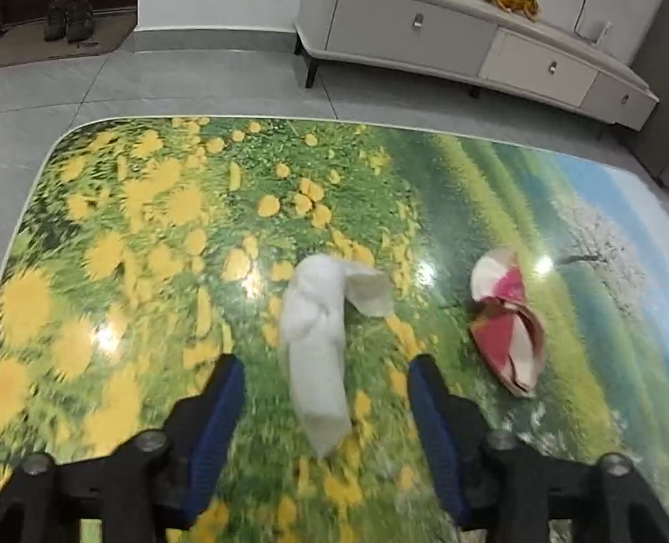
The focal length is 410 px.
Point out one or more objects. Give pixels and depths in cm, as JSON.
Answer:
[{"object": "white tissue", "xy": [317, 335], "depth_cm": 14.7}, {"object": "bench", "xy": [629, 236], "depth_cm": 28.9}, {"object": "counter", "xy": [123, 276], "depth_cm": 17.1}, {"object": "pink-and-white wrapper", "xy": [507, 335], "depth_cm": 16.7}]

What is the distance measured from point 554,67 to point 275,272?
1663mm

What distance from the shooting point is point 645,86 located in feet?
4.733

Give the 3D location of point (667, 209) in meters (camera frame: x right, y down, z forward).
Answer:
(1.649, -0.287, 1.474)

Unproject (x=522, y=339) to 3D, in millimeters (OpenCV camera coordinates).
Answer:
(84, 31, 165)

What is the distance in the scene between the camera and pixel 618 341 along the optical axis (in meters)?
0.211

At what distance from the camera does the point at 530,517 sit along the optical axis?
56 millimetres

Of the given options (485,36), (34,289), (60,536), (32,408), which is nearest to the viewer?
(60,536)

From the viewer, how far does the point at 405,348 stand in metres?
0.180

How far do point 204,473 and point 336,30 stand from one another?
1274 mm

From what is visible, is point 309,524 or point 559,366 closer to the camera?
point 309,524

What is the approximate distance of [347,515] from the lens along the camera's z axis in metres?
0.131

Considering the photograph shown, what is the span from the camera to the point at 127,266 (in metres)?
0.174

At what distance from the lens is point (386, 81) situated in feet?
4.595

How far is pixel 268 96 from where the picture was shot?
1.168 meters

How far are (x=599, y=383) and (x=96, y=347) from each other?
0.844 ft

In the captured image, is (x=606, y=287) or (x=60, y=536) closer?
(x=60, y=536)

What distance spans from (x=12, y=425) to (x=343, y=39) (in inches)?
50.39
